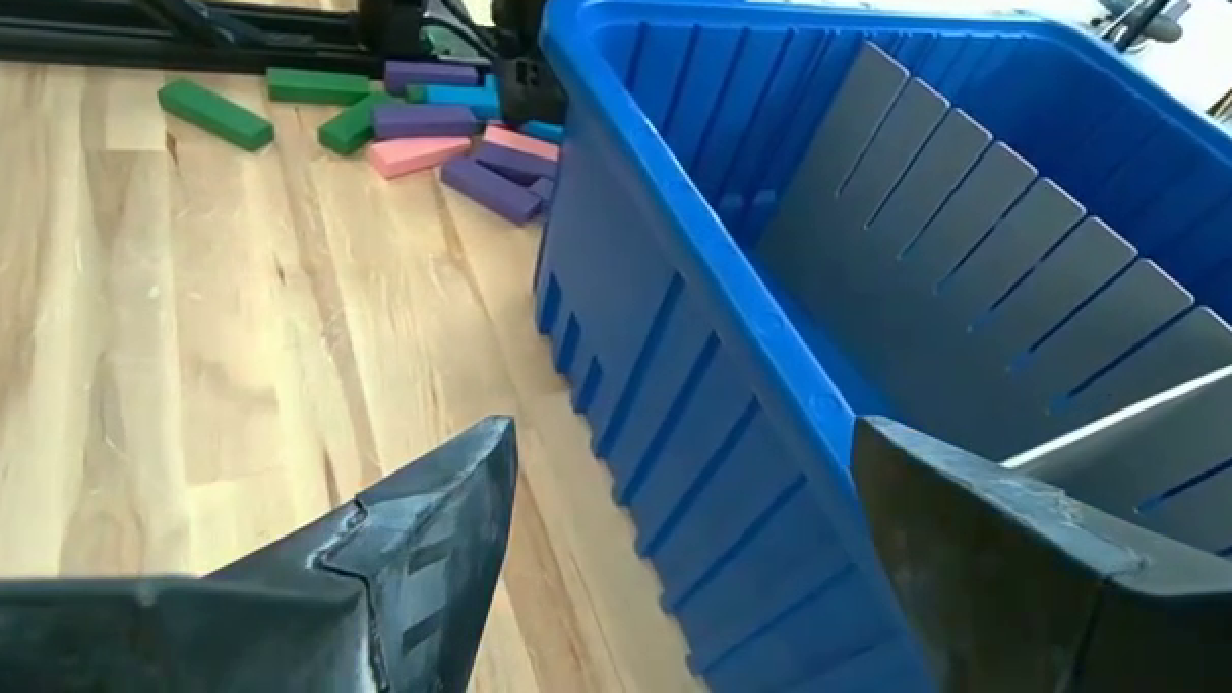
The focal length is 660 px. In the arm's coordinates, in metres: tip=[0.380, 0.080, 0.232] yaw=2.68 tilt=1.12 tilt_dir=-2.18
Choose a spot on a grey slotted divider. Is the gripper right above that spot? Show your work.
Grey slotted divider: pixel (991, 307)
Where the gripper would land: below the image
Gap right in the image ≈ 0.252 m
Gap up in the image ≈ 0.210 m
Image right, in the arm's axes = (cos(yaw), sin(yaw)) = (cos(2.68), sin(2.68)) = (-0.895, 0.445)
Image up, in the arm's axes = (-sin(yaw), cos(yaw)) = (-0.445, -0.895)
Move = gap right × image right + gap up × image up = 0.252 × (-0.895, 0.445) + 0.210 × (-0.445, -0.895) = (-0.319, -0.076) m
Target = tip + move = (0.380, 0.080) + (-0.319, -0.076) = (0.061, 0.004) m
Distance to move = √((-0.319)² + (-0.076)²) = 0.328 m
Lined up (within 0.02 m)? 0.328 ≥ 0.02, so no
